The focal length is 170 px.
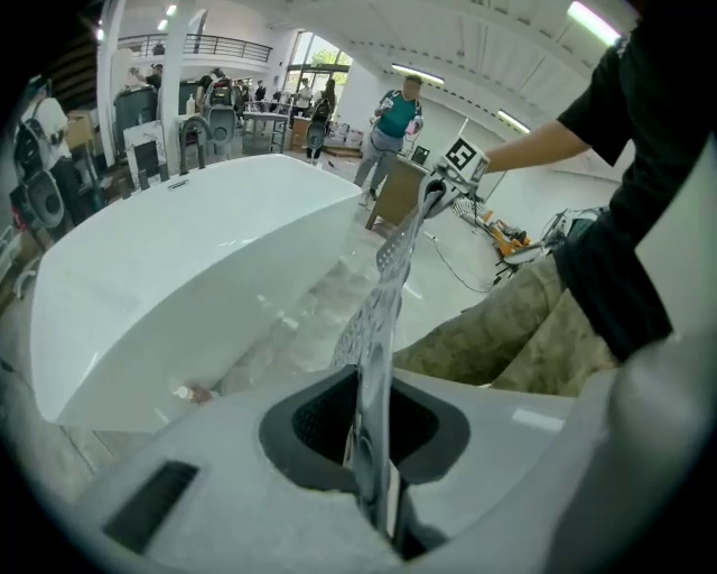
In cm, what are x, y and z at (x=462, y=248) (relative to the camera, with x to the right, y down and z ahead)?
(158.7, -56.7, 242.6)

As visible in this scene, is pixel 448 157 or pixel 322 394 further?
pixel 448 157

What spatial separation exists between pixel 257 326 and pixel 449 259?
6.962 ft

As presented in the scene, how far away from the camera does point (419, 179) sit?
1268 mm

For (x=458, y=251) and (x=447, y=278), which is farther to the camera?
(x=458, y=251)

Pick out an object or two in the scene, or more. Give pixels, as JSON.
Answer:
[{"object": "mat", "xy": [388, 280]}, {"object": "tub", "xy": [168, 292]}]

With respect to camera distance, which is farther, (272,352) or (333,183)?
(333,183)

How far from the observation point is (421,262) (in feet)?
5.57

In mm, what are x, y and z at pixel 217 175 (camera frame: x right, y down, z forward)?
(-731, -553, 615)

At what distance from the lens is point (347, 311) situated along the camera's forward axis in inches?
40.88

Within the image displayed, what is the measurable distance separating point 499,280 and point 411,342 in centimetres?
199.4

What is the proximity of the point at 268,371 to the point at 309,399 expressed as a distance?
2.687 feet

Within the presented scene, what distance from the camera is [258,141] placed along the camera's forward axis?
2.32m

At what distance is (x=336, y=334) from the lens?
3.004 feet

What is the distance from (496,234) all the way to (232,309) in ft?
16.29

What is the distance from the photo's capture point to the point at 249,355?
68.2cm

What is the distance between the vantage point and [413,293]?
1.35 m

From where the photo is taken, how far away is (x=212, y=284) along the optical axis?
344 millimetres
